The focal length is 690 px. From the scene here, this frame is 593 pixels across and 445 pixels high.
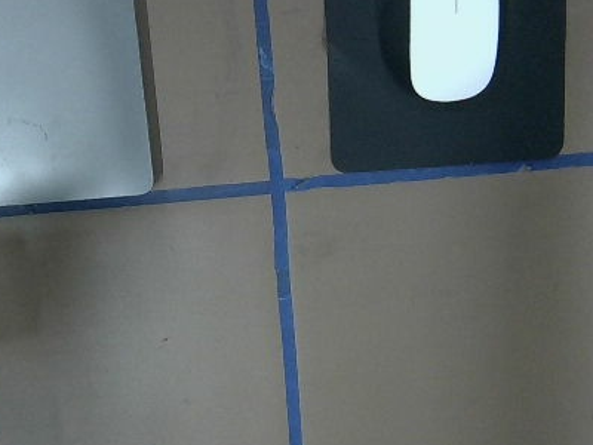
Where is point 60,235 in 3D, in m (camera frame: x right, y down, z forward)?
(-0.176, 0.009, 0.499)

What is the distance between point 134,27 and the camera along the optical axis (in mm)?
468

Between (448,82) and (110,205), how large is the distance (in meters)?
0.255

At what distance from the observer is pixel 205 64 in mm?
482

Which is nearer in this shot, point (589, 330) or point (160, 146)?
point (160, 146)

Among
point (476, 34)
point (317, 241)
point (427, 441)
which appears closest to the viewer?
point (476, 34)

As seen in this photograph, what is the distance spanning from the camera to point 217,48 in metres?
0.480

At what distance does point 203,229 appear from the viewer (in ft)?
1.656

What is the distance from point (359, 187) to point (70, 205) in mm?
213

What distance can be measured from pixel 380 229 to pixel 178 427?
22.2 cm

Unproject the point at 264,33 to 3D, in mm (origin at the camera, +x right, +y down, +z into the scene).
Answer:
(-22, -132, 480)

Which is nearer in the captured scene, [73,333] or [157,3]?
[157,3]

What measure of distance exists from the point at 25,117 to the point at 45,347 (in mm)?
176

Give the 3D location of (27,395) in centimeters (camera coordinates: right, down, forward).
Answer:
(-21.1, 13.5, 52.3)

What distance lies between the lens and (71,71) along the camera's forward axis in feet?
1.547

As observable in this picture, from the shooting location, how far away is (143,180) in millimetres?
488

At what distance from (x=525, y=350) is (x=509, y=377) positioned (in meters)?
0.024

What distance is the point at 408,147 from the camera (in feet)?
1.644

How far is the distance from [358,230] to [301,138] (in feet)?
0.263

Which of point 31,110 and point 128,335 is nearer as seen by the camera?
point 31,110

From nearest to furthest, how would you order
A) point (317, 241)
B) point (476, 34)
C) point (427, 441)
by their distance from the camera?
point (476, 34), point (317, 241), point (427, 441)

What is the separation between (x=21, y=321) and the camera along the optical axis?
20.10 inches

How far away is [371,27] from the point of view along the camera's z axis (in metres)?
0.483
